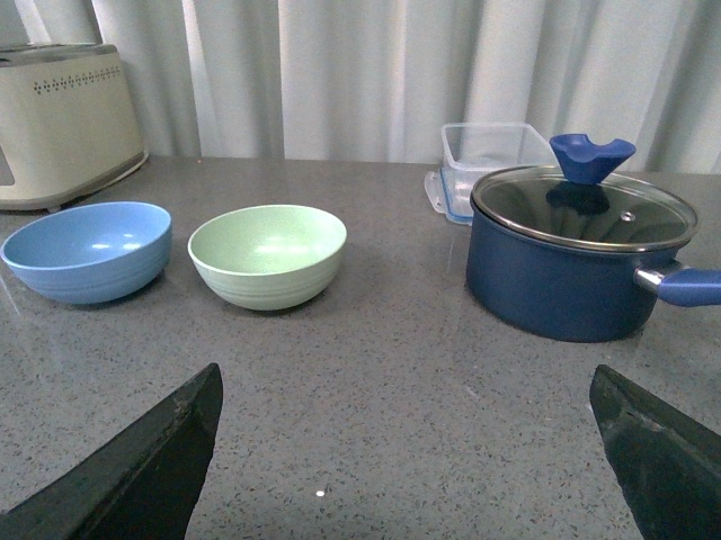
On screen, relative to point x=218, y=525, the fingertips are higher.
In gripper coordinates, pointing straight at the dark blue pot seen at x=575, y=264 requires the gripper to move down.
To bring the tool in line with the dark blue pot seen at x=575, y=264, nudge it right.
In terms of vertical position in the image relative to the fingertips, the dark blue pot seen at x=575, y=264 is further up.
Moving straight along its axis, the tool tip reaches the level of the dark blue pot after 8.0 in.
